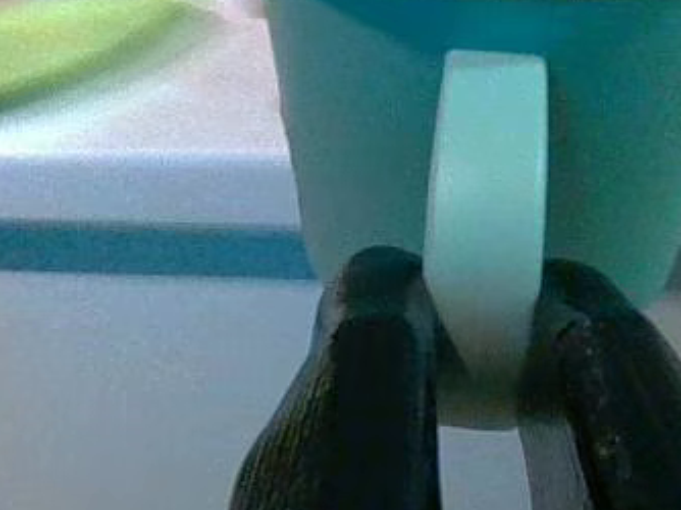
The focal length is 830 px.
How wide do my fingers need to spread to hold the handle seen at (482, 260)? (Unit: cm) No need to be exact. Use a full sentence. To fit around the handle seen at (482, 260), the fingers should spread 1 cm.
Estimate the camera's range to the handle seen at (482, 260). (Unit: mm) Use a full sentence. From the lens, the handle seen at (482, 260) is about 83 mm away.
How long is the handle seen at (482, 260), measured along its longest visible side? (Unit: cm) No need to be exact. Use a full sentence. The span of the handle seen at (482, 260) along its longest direction is 4 cm.
